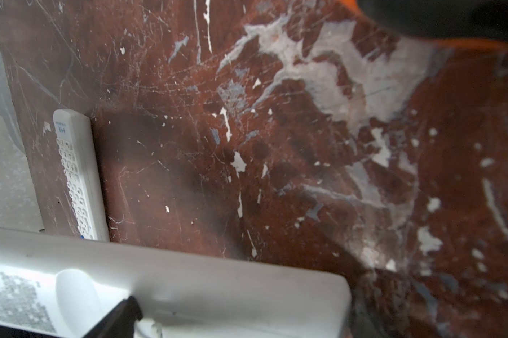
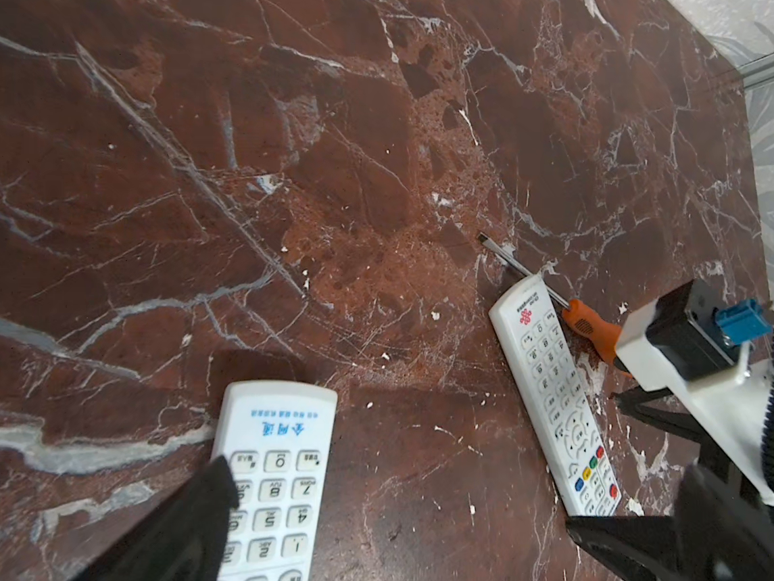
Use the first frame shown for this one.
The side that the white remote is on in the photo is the left.
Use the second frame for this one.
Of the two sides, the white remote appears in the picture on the right.
